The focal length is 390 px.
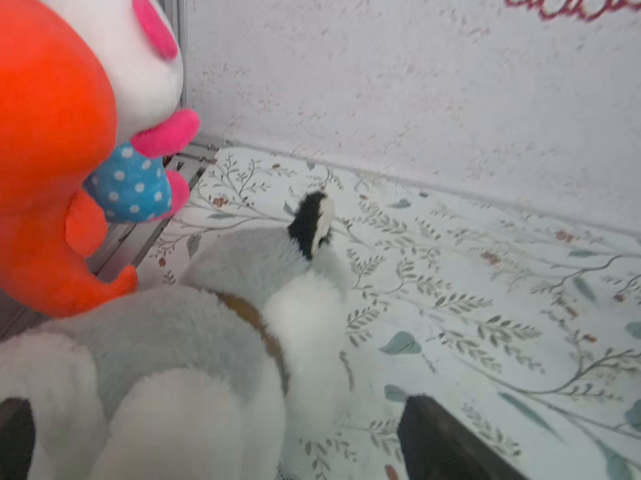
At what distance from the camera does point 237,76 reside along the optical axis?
420mm

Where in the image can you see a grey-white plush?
[179, 394]

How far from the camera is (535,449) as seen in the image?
28.3 centimetres

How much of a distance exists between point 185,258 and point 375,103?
25.1 cm

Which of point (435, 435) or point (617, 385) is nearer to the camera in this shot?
point (435, 435)

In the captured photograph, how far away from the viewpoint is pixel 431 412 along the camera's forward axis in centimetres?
9.5

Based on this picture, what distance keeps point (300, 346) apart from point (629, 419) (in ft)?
0.757

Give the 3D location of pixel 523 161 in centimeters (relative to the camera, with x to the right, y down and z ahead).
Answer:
(19.9, -7.9, 45.5)

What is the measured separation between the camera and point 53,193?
166 millimetres

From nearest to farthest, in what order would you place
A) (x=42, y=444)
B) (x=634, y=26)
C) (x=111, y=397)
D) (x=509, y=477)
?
(x=509, y=477) < (x=42, y=444) < (x=111, y=397) < (x=634, y=26)

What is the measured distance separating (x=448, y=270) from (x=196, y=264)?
0.780 feet

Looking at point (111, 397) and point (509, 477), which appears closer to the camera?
point (509, 477)

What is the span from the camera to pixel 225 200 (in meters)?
0.394

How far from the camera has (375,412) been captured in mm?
275

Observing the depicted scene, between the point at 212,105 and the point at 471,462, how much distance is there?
438 millimetres

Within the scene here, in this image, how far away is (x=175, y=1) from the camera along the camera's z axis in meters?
0.374

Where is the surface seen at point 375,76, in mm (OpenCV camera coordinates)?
(52, -158, 410)

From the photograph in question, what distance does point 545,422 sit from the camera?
0.973ft
